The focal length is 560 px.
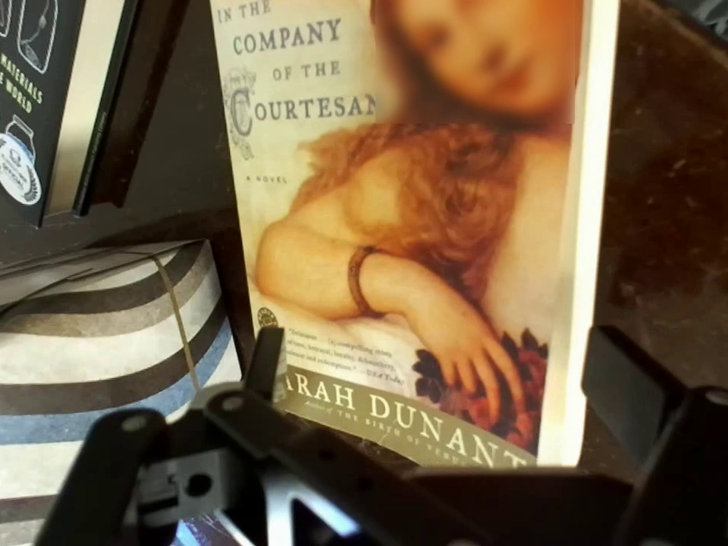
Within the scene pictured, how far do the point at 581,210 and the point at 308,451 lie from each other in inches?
4.15

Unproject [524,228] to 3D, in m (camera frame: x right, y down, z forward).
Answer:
(0.046, -0.013, 0.165)

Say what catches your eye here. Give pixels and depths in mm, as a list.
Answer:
- paperback [404,236]: 185 mm
- striped tissue box [86,325]: 209 mm

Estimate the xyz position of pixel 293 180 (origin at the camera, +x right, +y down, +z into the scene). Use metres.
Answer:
(-0.026, -0.034, 0.201)

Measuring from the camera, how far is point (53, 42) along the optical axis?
239 mm

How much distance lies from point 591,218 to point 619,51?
0.05 m

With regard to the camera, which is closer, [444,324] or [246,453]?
[246,453]

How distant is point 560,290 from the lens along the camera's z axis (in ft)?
0.54

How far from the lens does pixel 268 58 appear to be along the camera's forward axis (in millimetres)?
191

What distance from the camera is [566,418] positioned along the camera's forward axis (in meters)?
0.17

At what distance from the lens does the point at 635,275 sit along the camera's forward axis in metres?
0.19

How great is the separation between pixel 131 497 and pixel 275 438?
0.03m

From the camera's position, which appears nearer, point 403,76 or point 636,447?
point 636,447

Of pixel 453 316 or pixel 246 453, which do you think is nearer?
pixel 246 453

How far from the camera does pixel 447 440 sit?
19.9 cm

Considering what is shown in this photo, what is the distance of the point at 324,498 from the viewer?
8.2 centimetres

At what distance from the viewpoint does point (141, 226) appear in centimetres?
29.5

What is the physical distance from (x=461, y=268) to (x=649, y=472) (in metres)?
0.10
